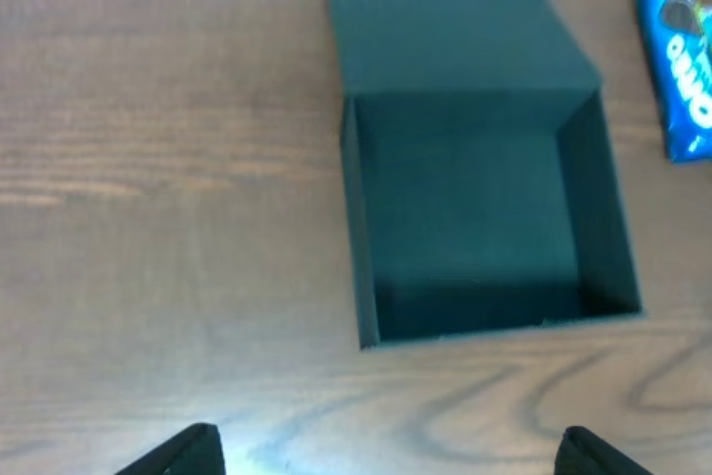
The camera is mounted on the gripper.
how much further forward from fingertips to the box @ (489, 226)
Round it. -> 34 cm
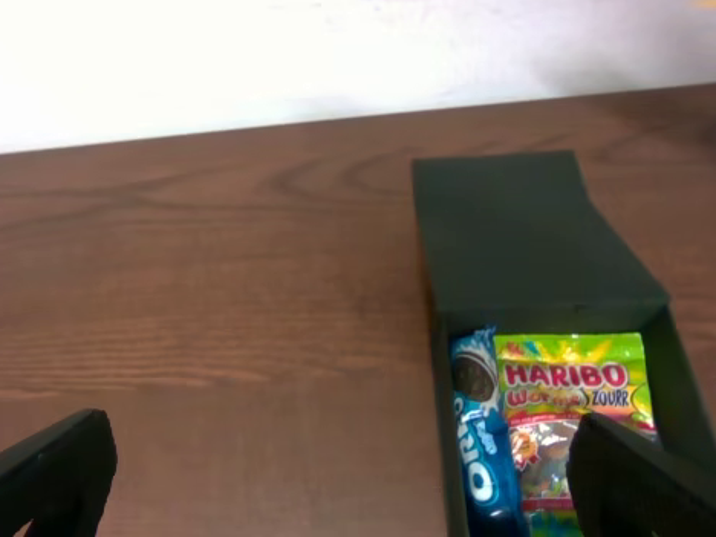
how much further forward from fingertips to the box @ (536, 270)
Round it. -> 35 cm
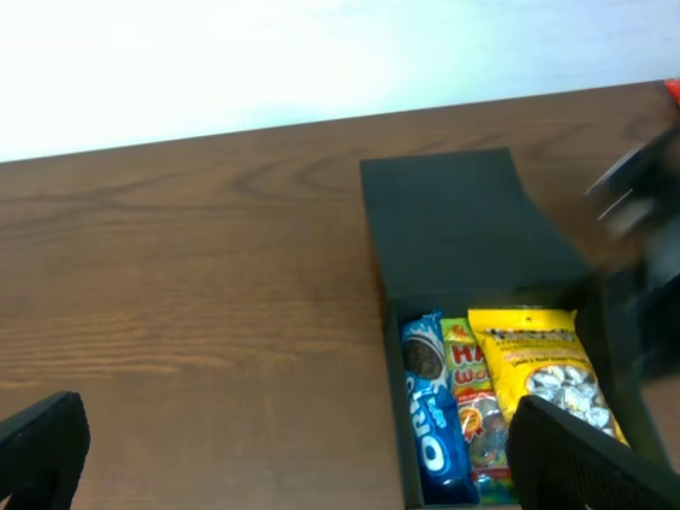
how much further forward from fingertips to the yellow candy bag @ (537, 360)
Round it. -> 26 cm
